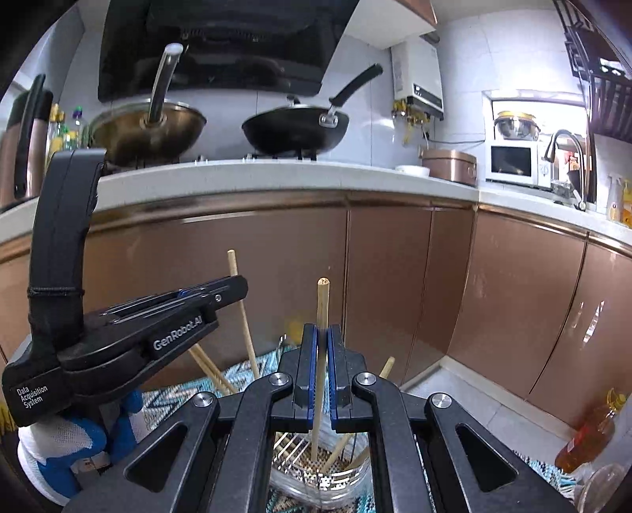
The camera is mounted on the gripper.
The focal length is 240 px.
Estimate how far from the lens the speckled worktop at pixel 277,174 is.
35.2cm.

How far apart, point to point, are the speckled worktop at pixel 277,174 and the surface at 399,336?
55.8cm.

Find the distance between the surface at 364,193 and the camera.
45.8cm.

